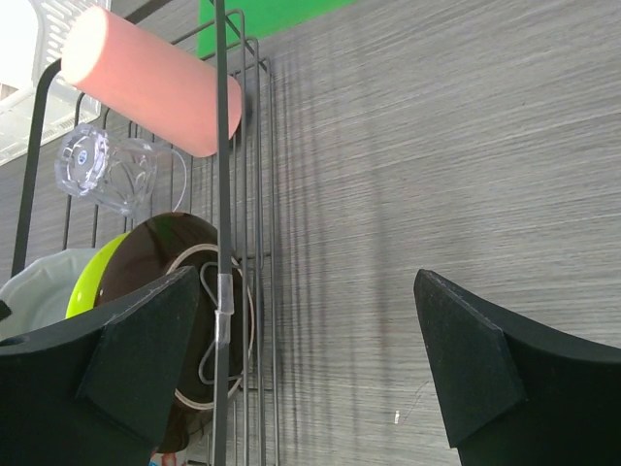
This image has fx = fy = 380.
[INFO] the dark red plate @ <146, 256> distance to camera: 9.2 in
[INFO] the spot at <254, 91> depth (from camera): 15.4 in
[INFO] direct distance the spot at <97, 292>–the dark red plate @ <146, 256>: 1.3 in
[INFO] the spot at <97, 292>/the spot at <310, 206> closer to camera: The spot at <97, 292>
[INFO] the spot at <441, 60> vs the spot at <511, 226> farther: The spot at <441, 60>
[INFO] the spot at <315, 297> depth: 12.3 in
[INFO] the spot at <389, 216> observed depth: 11.6 in
